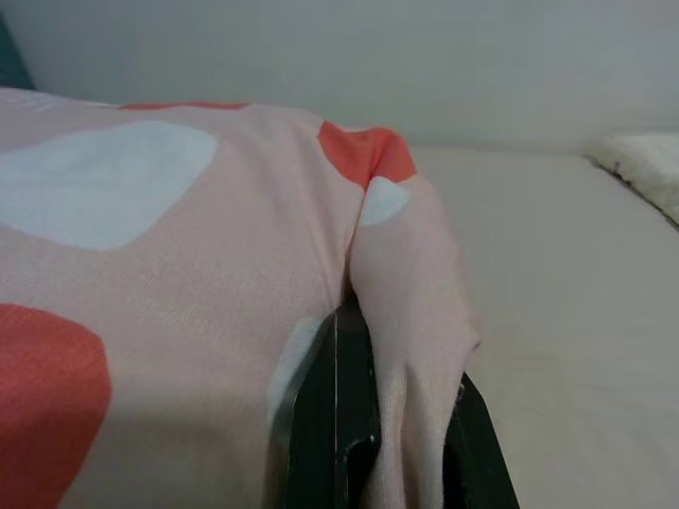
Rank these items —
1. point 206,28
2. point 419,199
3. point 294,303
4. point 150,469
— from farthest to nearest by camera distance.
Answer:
point 206,28, point 419,199, point 294,303, point 150,469

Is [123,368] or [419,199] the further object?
[419,199]

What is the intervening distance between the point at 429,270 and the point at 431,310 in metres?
0.01

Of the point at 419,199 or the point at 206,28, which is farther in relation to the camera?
the point at 206,28

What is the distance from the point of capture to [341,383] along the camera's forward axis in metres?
0.07

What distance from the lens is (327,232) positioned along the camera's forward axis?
4.31 inches

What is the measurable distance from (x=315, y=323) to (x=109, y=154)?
2.63 inches

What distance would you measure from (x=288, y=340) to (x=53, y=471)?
0.141 feet

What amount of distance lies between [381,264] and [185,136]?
66 millimetres

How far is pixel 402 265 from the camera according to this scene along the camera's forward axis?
3.64 inches

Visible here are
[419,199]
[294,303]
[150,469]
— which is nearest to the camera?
[150,469]

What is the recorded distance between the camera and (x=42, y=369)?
0.06 m

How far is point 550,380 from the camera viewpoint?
0.40 meters

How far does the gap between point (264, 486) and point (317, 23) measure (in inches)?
32.94

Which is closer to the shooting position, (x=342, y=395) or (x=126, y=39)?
(x=342, y=395)

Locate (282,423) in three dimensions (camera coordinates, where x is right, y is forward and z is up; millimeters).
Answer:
(-11, 79, -32)

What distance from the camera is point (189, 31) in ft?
2.56

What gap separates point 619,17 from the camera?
763 mm

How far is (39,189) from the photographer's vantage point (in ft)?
0.29

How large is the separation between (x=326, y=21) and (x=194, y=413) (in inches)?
32.71

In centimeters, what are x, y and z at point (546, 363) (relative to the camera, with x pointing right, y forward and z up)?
(20.2, 41.6, -11.2)

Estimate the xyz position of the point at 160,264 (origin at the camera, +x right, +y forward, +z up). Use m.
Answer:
(-0.035, 0.083, -0.003)

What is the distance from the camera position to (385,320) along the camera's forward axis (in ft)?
0.27
